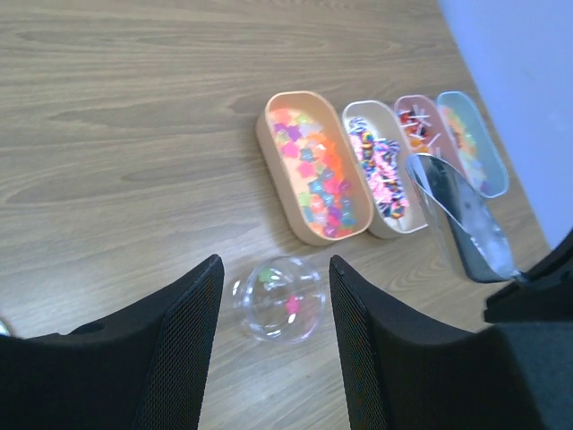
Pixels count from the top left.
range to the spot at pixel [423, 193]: 25 cm.
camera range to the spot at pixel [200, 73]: 43 cm.
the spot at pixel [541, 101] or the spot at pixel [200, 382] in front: The spot at pixel [200, 382].
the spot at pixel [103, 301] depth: 32 cm.
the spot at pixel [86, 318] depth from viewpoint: 31 cm.
